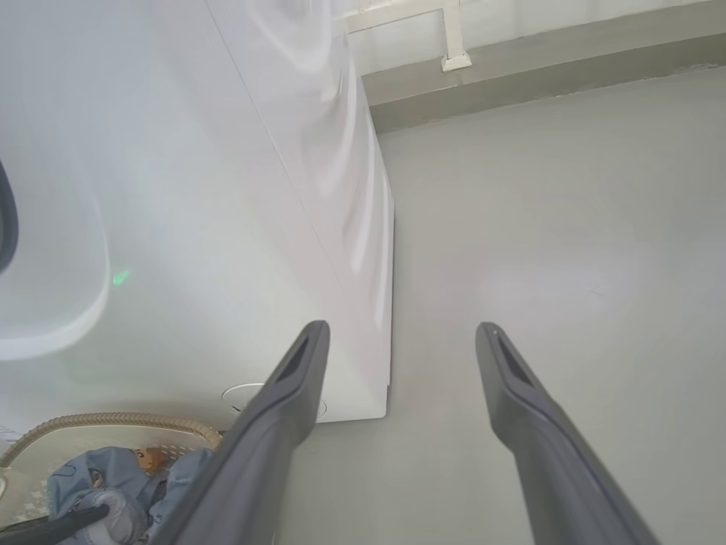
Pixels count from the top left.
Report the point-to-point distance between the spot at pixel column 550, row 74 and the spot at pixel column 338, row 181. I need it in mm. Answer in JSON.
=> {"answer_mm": 637}
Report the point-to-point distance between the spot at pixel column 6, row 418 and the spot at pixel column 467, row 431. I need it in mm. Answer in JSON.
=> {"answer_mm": 580}
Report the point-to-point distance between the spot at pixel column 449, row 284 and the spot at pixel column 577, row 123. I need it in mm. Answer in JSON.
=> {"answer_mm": 442}
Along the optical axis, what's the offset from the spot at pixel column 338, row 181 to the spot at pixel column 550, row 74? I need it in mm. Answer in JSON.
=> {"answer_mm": 365}
